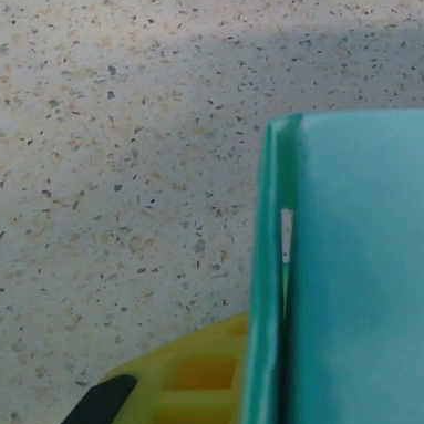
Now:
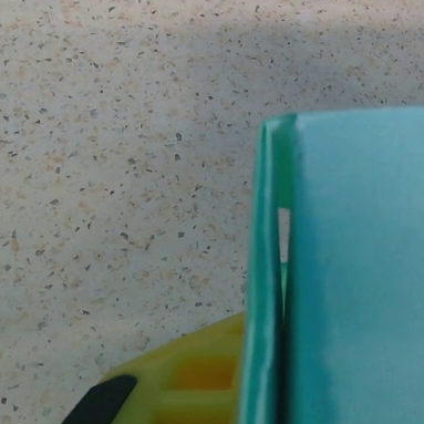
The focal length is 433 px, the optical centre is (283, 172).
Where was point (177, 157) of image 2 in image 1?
[111, 95]
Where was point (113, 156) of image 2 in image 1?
[30, 99]
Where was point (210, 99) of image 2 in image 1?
[151, 22]
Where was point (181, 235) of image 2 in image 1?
[117, 188]
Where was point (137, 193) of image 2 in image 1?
[62, 141]
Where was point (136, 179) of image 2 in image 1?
[60, 125]
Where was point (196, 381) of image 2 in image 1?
on the gripper
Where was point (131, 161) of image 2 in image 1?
[53, 103]
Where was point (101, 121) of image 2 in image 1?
[14, 57]
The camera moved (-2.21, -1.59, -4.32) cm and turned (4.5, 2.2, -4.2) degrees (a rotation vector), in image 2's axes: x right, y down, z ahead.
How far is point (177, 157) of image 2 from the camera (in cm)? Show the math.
Match in image 1: (111, 95)
Lens distortion: small
With the camera's turn undone = (111, 95) rotated by (-4.5, -2.2, 4.2) degrees = (99, 116)
Shift in x = 99 - 177 = -78 px
Pixels from centre = 99 - 283 = -184 px
Depth = (focal length · move right - pixels from centre · move ahead) / shift = (433 · (-2.21) - (-184) · (-4.32)) / (-78) = (-956.93 - 794.88) / (-78) = -1751.81 / (-78) = 22.5 cm
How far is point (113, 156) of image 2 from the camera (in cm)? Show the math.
Match in image 1: (30, 99)
Lens distortion: small
With the camera's turn undone = (30, 99) rotated by (-4.5, -2.2, 4.2) degrees = (15, 113)
Shift in x = 15 - 113 = -98 px
Pixels from centre = 15 - 283 = -268 px
Depth = (focal length · move right - pixels from centre · move ahead) / shift = (433 · (-2.21) - (-268) · (-4.32)) / (-98) = (-956.93 - 1157.76) / (-98) = -2114.69 / (-98) = 21.6 cm
